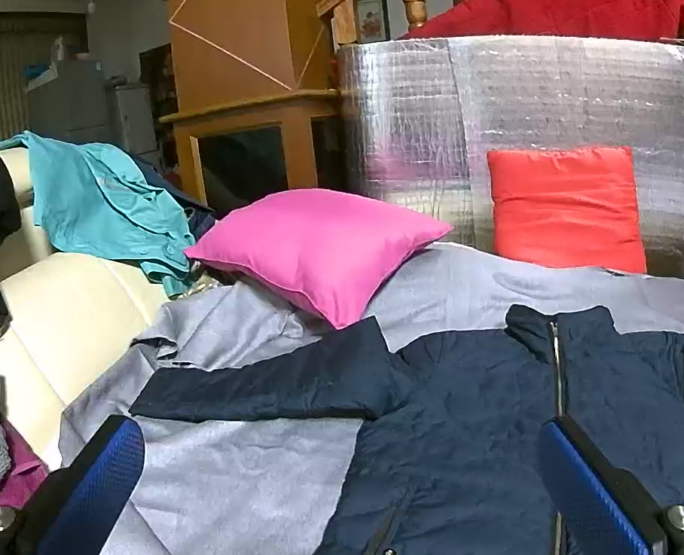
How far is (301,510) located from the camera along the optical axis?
1.431 feet

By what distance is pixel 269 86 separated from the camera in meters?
1.085

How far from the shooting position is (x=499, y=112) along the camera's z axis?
1.129 metres

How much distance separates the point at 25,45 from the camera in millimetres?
3232

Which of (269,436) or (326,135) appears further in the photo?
(326,135)

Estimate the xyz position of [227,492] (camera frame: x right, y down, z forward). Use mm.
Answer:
(-129, 243, 471)

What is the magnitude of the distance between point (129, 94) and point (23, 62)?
117.7 centimetres

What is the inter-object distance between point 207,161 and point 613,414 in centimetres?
116.2

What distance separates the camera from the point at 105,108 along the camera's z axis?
12.585 feet

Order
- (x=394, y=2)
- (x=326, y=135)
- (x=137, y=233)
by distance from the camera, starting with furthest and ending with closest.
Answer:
(x=394, y=2)
(x=326, y=135)
(x=137, y=233)

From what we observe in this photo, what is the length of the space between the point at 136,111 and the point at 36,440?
4.356 meters

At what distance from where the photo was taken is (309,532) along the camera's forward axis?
40.7cm

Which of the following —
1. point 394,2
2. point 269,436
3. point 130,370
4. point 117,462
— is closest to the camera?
point 117,462

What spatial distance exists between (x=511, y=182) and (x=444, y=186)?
8.15 inches

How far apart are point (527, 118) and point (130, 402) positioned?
1.127 metres

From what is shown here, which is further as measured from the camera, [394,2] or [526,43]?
[394,2]

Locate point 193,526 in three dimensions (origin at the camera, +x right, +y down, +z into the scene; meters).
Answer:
(-0.158, 0.266, 0.426)

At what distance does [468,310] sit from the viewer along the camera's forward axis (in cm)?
82.0

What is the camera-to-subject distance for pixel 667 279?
33.48 inches

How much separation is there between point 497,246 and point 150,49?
4.288 meters

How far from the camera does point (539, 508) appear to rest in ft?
1.259

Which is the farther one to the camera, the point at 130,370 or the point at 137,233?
the point at 137,233

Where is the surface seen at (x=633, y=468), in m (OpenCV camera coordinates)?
(0.310, 0.200, 0.390)
